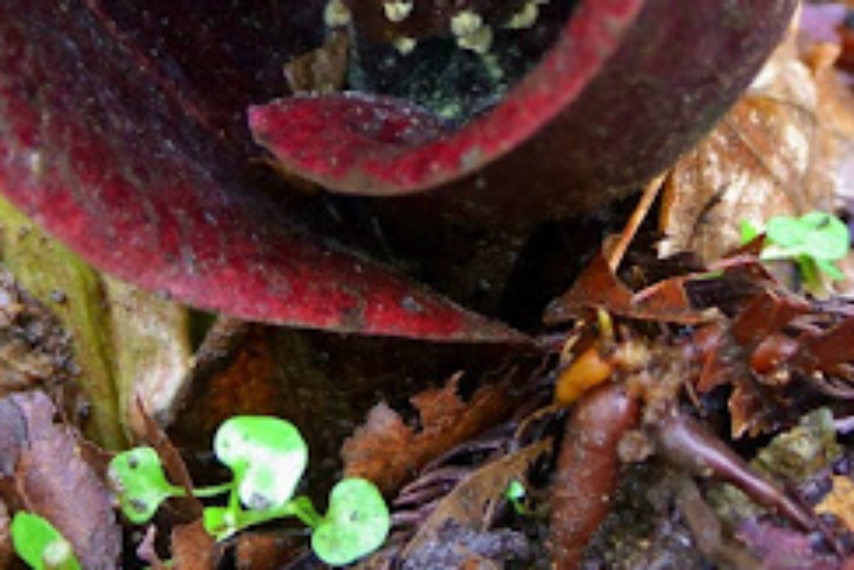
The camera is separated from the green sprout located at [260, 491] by 0.287 meters.
